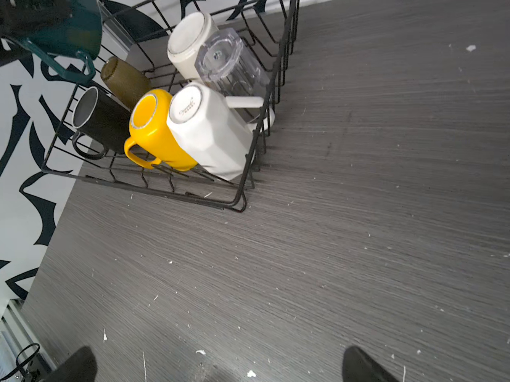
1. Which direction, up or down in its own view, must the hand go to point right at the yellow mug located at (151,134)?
Up.
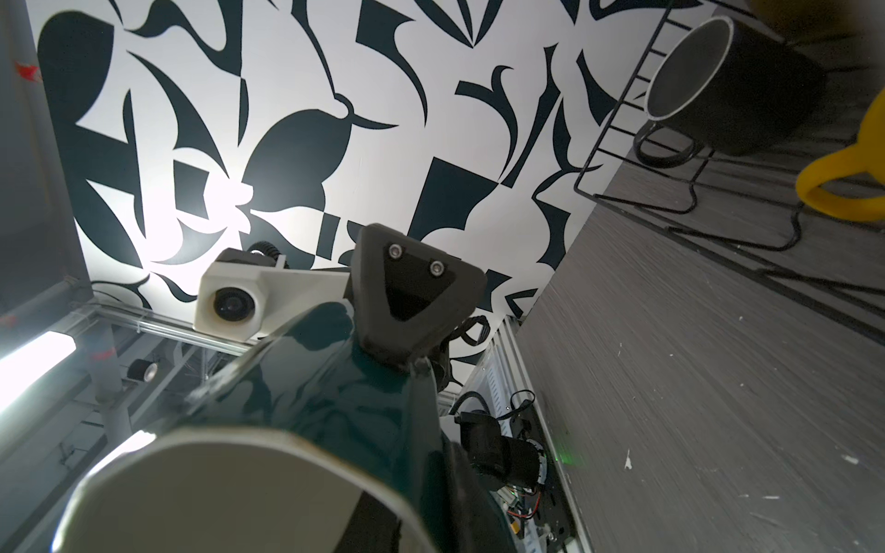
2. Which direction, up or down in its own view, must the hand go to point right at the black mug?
Up.
